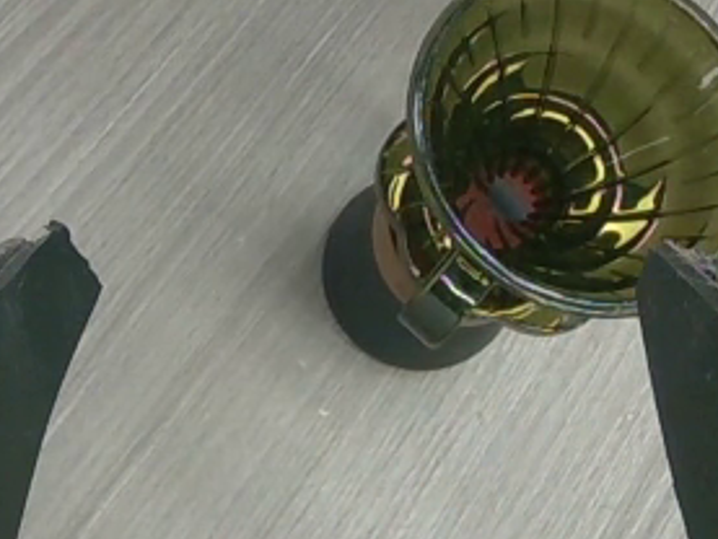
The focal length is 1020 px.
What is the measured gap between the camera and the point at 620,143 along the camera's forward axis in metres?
0.327

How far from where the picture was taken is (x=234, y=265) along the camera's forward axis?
463mm

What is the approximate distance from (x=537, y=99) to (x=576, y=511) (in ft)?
0.714

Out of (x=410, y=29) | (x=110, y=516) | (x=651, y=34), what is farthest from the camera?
(x=410, y=29)

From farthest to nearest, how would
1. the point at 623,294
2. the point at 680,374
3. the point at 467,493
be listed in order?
the point at 467,493 → the point at 623,294 → the point at 680,374

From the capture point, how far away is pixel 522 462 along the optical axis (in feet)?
1.537

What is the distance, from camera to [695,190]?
0.983 feet

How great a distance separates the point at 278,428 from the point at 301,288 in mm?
62

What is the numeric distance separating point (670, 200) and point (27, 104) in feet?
0.966

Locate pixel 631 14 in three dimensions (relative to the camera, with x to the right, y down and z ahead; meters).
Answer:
(0.082, -0.077, 0.298)

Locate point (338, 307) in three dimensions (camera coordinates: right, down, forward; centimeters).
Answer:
(-0.9, 1.6, 46.1)

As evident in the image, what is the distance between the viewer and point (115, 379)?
0.444m

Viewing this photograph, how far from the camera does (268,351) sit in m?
0.458

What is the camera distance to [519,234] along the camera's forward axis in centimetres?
34.9

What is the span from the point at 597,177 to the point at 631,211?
20 mm

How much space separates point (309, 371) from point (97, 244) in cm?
10.9

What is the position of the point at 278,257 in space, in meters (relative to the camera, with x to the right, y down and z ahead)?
(-0.036, -0.006, 0.467)

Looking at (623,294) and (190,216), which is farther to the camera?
(190,216)

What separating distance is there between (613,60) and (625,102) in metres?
0.015

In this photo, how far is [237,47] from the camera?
484mm

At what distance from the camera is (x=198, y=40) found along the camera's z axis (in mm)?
481

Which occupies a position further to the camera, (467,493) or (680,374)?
(467,493)

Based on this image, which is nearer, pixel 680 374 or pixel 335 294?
pixel 680 374
